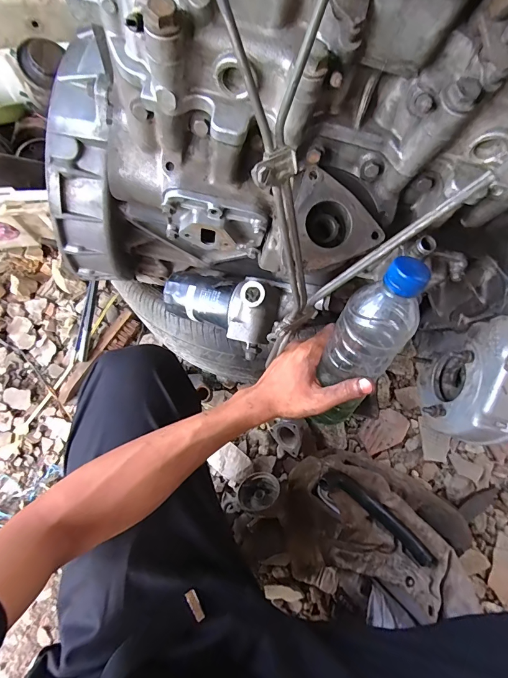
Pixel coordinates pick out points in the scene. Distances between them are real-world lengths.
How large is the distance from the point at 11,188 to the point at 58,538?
1.965 feet

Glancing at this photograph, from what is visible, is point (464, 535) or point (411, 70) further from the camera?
point (464, 535)

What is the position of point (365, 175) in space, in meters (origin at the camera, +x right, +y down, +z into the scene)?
(0.109, -0.160, 0.354)

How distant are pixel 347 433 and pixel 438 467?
0.605 ft

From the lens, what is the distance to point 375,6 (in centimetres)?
24.6

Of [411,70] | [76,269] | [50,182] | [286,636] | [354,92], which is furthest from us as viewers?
[76,269]

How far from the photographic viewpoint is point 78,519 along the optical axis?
324mm

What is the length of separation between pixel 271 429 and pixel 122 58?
0.60 metres

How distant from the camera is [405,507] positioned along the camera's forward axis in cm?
60.1

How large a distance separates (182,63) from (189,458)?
0.35 m

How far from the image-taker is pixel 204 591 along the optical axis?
16.08 inches

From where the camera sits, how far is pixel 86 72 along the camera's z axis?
1.364 feet

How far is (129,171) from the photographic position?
37.7 cm

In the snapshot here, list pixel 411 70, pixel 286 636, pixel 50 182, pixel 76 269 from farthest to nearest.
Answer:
pixel 76 269 > pixel 50 182 > pixel 286 636 > pixel 411 70

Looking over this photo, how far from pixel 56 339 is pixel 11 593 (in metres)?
0.60

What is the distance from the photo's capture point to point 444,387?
524mm

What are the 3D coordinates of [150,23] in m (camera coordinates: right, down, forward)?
(-0.071, -0.215, 0.248)

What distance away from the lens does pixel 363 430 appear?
2.414 feet

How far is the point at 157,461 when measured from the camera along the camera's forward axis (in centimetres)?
35.8

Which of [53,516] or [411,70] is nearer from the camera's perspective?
[411,70]

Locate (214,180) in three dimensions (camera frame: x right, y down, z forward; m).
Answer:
(-0.040, -0.160, 0.366)

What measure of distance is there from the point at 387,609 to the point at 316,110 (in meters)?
0.70

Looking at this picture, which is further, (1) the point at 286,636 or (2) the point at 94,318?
(2) the point at 94,318
